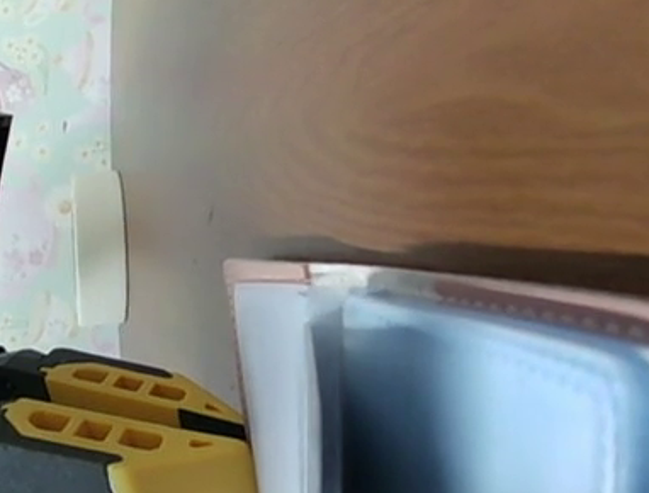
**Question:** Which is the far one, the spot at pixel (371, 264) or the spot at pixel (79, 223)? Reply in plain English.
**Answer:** The farther one is the spot at pixel (79, 223).

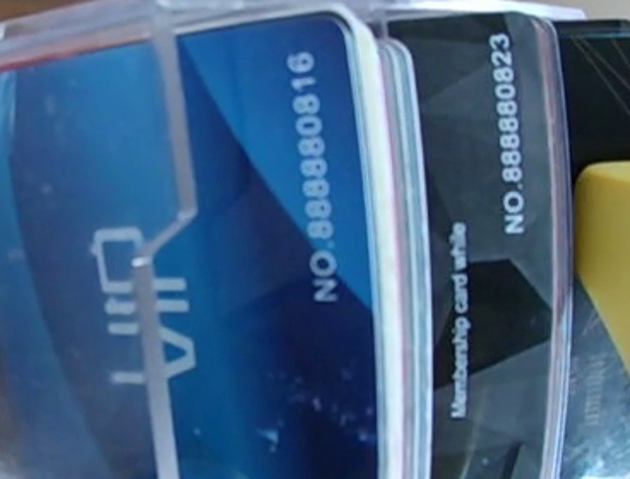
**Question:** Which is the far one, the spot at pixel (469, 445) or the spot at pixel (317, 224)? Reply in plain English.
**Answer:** The farther one is the spot at pixel (469, 445).

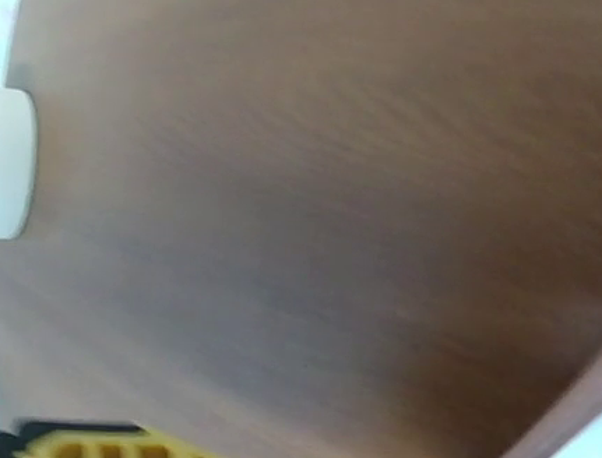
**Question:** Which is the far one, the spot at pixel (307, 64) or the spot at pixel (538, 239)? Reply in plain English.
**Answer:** The farther one is the spot at pixel (307, 64).

